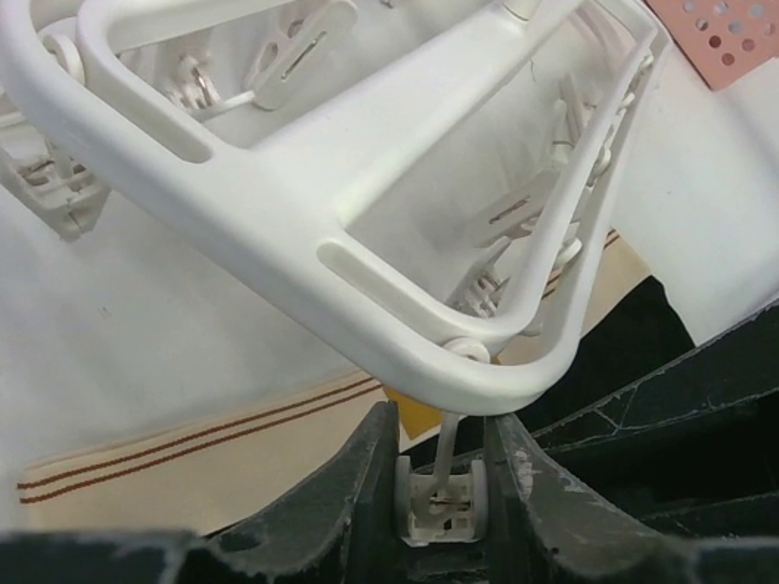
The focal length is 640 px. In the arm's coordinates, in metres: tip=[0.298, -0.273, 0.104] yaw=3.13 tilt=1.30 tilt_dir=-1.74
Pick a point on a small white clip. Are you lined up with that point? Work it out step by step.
Small white clip: pixel (443, 503)
Spot straight below the gripper: (443, 414)
Gap right in the image ~ 0.000 m
Gap up in the image ~ -0.020 m
Image right, in the arm's axes = (cos(yaw), sin(yaw)) = (cos(3.13), sin(3.13)) = (-1.000, 0.012)
Image up, in the arm's axes = (-sin(yaw), cos(yaw)) = (-0.012, -1.000)
Move = gap right * image right + gap up * image up = 0.000 * (-1.000, 0.012) + (-0.020) * (-0.012, -1.000) = (0.000, 0.020) m
Target = tip + move = (0.298, -0.273) + (0.000, 0.020) = (0.298, -0.253) m
Distance to move = sqrt(0.000**2 + 0.020**2) = 0.02000 m
Lined up (within 0.02 m)? 0.02000 >= 0.02, so no
